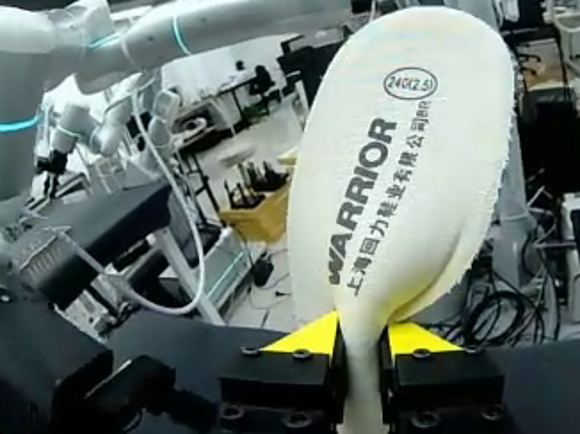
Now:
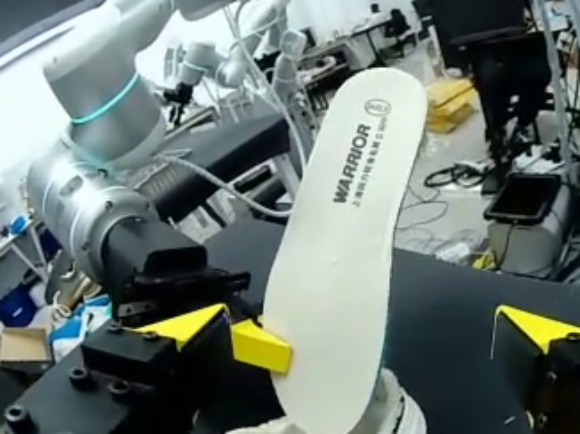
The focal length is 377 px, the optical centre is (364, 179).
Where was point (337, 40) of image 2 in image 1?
[202, 99]
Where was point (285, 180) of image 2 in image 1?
[168, 254]
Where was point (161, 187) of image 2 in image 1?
[44, 270]
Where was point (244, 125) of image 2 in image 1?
[120, 194]
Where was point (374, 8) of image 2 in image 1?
[239, 65]
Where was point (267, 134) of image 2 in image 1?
[152, 202]
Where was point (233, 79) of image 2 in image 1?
[109, 145]
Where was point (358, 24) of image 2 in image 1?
[224, 82]
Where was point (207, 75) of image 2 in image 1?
[81, 141]
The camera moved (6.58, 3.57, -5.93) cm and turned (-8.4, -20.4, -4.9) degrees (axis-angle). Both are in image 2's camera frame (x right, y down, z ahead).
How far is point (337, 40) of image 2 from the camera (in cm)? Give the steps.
Match in image 1: (202, 99)
Lens distortion: too large to triangulate
Depth ≈ 555.9 cm
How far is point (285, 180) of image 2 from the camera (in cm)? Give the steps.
Match in image 1: (168, 254)
Lens distortion: too large to triangulate
Depth ≈ 162.1 cm
